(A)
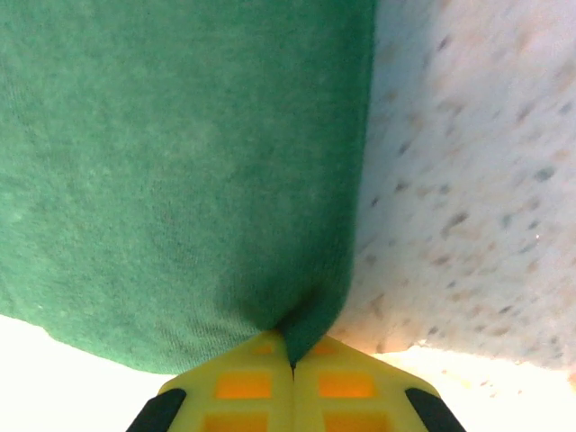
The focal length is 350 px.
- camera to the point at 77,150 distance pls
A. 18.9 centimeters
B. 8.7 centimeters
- B. 8.7 centimeters
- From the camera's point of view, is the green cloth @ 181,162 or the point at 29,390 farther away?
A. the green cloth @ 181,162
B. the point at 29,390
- B. the point at 29,390
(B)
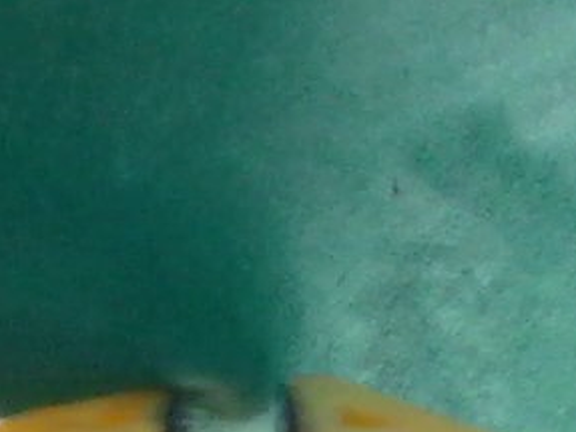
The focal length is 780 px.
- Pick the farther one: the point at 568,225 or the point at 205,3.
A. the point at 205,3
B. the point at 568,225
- B. the point at 568,225
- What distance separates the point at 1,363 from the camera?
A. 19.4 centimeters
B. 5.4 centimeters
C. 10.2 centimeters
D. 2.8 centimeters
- C. 10.2 centimeters
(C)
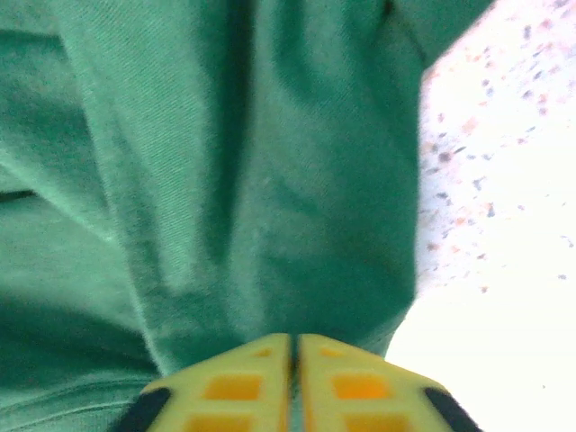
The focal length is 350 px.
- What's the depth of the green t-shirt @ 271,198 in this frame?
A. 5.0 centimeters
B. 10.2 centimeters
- B. 10.2 centimeters
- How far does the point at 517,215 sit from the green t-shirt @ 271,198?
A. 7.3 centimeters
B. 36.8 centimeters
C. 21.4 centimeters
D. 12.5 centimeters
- A. 7.3 centimeters
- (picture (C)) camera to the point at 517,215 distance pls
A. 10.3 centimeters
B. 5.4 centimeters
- A. 10.3 centimeters
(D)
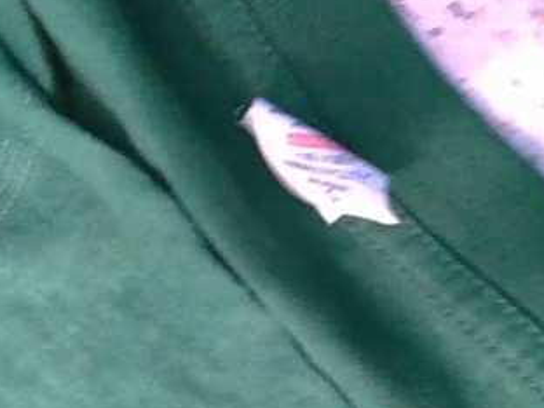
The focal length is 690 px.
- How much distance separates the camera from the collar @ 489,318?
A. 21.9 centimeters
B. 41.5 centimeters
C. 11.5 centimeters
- C. 11.5 centimeters
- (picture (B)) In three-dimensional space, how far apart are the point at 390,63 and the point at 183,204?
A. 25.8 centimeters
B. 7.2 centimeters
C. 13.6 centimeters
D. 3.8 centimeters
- D. 3.8 centimeters
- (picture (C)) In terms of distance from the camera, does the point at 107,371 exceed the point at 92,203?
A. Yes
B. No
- A. Yes
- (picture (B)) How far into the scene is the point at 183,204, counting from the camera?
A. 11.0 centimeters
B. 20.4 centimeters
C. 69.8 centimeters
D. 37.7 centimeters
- A. 11.0 centimeters
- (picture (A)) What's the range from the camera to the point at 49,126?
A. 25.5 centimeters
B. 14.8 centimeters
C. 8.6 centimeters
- C. 8.6 centimeters
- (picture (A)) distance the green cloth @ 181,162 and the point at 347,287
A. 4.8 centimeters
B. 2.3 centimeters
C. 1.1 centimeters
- A. 4.8 centimeters
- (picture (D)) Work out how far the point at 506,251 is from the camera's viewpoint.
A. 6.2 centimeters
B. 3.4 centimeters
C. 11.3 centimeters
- C. 11.3 centimeters
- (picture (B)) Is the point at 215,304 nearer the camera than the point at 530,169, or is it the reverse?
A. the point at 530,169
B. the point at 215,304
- B. the point at 215,304
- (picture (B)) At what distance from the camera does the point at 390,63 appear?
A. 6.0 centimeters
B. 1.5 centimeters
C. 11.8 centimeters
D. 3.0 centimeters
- C. 11.8 centimeters
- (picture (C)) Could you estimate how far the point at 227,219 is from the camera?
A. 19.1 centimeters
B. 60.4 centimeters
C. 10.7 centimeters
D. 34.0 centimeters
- C. 10.7 centimeters
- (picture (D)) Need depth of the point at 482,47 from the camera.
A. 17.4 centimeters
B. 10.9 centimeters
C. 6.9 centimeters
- B. 10.9 centimeters
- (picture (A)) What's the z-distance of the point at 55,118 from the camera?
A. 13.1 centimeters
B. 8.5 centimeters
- B. 8.5 centimeters
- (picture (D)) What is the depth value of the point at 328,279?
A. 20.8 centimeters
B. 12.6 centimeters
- B. 12.6 centimeters
